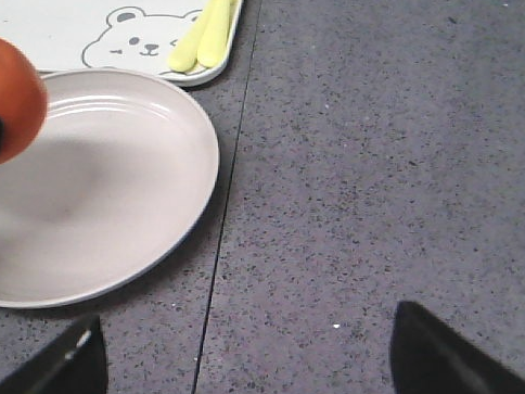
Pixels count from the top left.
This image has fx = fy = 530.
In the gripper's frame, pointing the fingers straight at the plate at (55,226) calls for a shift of 0.128 m to the left and 0.067 m down.
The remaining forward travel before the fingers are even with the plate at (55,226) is 0.225 m.
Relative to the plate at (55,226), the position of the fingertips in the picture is lower.
